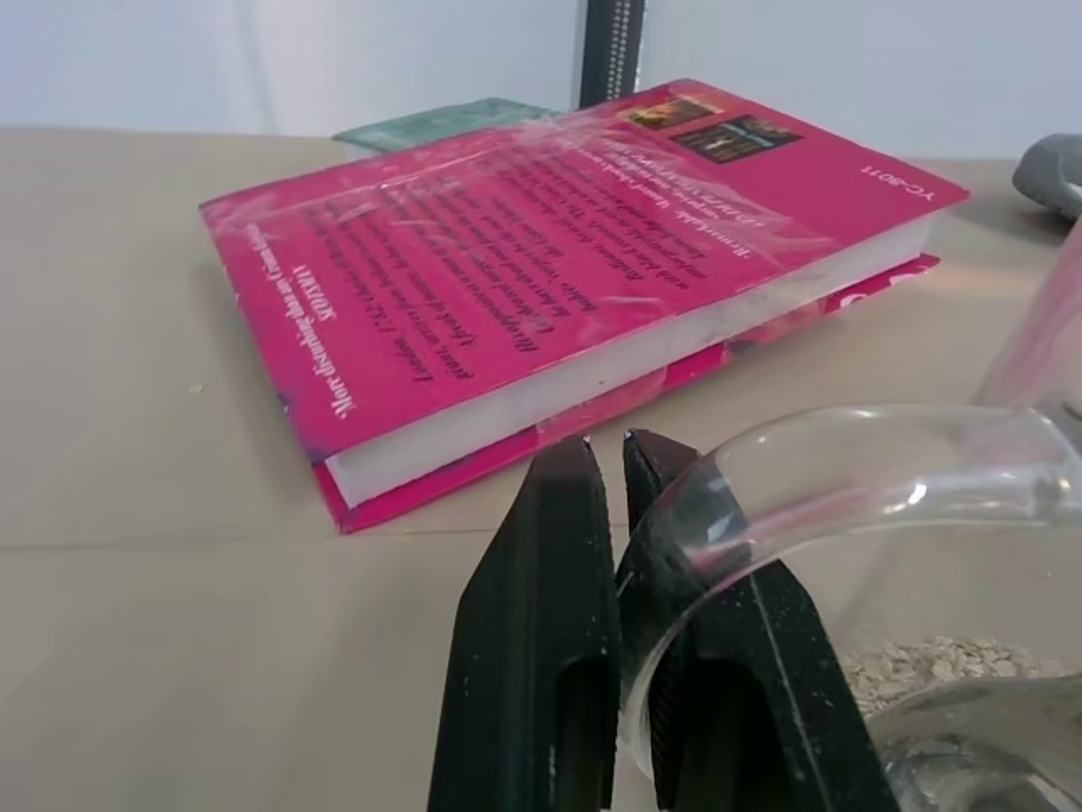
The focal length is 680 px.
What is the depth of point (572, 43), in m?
0.657
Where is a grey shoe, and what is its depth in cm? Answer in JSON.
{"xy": [1050, 168], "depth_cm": 36.5}
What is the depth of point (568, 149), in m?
0.266
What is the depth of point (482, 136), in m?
0.280
